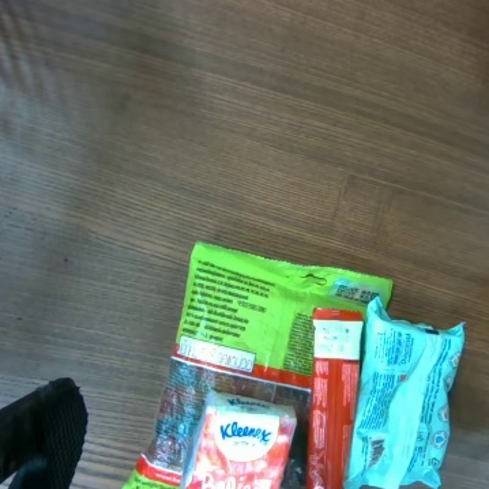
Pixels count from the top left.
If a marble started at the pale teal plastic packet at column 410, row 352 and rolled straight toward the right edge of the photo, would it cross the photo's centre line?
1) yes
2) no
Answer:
2
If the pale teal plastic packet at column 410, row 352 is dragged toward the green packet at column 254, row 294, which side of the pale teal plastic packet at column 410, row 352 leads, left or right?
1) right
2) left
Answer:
2
